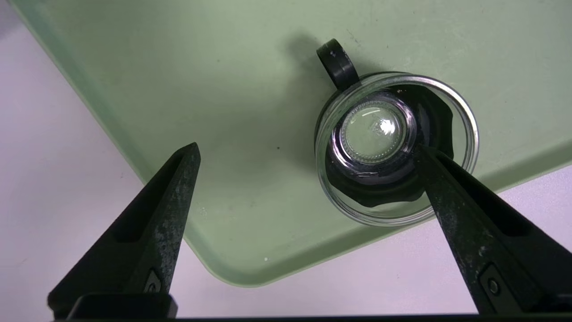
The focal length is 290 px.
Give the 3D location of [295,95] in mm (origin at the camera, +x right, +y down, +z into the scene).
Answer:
(6, -42, 179)

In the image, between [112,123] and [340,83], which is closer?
[340,83]

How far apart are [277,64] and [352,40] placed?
46mm

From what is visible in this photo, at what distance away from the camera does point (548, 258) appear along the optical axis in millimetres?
68

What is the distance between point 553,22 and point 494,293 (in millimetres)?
168

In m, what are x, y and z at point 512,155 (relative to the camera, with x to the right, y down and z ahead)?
(0.147, -0.005, 0.185)

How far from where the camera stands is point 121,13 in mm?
168

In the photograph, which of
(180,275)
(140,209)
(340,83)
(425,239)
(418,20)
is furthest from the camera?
(180,275)

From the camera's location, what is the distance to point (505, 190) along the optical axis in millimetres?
194

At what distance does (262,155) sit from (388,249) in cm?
11.7

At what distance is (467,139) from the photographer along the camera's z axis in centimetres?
13.6

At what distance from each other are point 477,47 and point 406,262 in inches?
6.02

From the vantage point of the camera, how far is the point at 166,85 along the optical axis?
181 millimetres

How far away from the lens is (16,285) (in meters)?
0.243

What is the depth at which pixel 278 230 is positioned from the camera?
0.694 feet

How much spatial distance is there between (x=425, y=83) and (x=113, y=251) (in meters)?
0.131

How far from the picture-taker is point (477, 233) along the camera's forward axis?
0.082 meters

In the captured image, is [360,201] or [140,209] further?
[360,201]

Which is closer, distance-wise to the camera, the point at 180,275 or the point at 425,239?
the point at 425,239

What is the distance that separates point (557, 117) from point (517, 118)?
2.4 cm

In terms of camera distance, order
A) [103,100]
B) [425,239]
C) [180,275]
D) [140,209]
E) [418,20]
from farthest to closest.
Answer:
[180,275]
[425,239]
[103,100]
[418,20]
[140,209]

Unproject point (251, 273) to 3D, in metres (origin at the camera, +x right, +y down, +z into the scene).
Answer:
(-0.026, 0.085, 0.224)

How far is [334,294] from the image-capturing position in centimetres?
23.0
